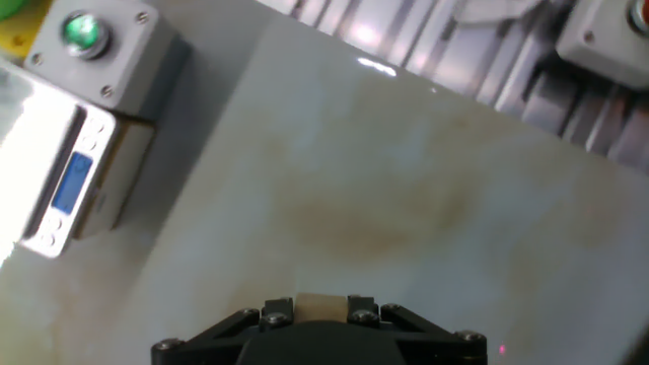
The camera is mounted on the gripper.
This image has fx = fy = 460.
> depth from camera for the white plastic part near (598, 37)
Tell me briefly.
Around 0.297 meters.
